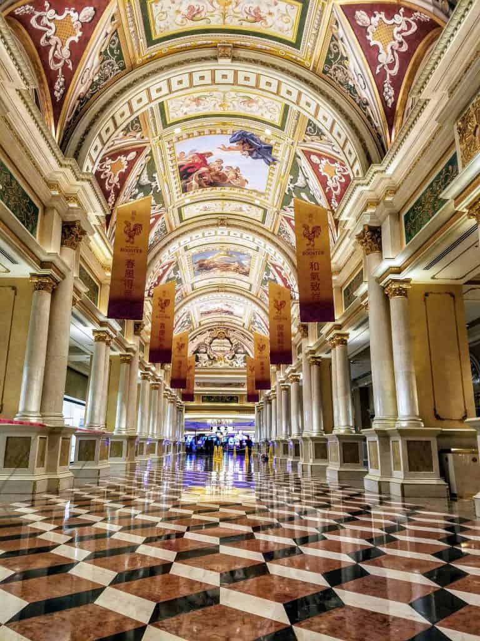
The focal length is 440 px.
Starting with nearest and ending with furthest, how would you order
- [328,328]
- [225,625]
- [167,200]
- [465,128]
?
[225,625] < [465,128] < [328,328] < [167,200]

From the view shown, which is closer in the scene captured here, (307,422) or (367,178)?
(367,178)

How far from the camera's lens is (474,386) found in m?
18.2

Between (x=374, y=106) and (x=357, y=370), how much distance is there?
14149mm

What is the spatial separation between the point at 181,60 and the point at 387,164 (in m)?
6.30

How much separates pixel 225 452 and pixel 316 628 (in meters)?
42.2

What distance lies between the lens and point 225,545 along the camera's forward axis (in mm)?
4305

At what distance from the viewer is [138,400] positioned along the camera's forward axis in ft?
77.7

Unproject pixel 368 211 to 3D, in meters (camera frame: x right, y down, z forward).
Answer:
(3.05, -2.59, 10.56)

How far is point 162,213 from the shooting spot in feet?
60.9

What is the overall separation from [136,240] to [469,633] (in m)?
9.71

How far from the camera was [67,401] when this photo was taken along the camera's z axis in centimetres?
2161

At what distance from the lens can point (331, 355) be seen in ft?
51.8

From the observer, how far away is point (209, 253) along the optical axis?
25.0 m

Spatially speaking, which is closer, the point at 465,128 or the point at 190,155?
the point at 465,128

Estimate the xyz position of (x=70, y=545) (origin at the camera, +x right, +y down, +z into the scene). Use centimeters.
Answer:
(-159, 212, 420)

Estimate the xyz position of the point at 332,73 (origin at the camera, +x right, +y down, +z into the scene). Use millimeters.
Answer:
(2376, -6311, 11383)

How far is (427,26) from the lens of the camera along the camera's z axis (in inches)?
340

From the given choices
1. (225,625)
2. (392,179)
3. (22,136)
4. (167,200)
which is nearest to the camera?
(225,625)

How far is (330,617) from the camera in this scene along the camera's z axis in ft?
8.21

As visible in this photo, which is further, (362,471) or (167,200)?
(167,200)

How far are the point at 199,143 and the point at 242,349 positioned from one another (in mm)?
28463

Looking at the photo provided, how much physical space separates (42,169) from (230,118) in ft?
24.1
